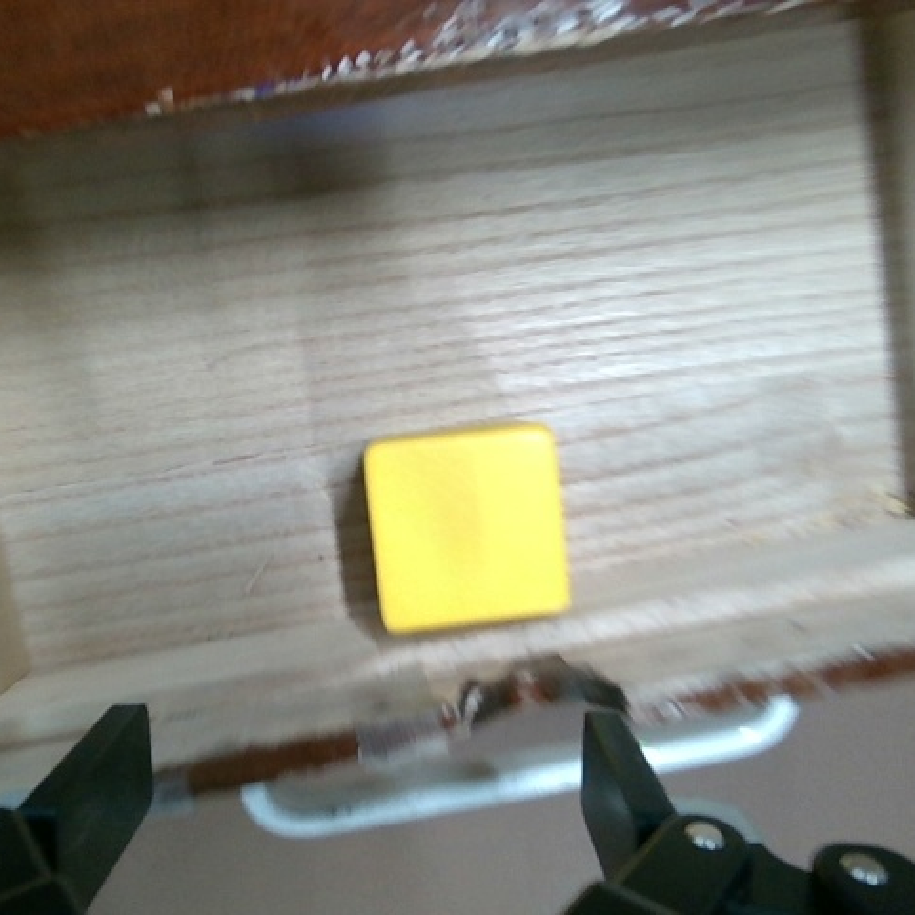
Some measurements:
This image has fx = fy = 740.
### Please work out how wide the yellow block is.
2.0 inches

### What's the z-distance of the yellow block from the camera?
7.8 inches

